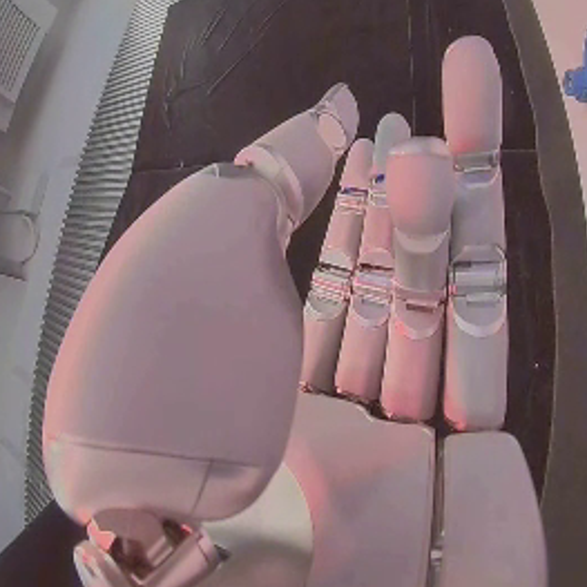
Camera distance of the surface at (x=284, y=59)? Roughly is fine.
83 cm.
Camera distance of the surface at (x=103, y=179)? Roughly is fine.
105 cm.
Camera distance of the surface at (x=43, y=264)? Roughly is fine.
112 cm.
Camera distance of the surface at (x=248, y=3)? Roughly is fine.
91 cm.
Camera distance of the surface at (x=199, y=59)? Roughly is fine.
95 cm.
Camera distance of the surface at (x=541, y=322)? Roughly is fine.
59 cm.
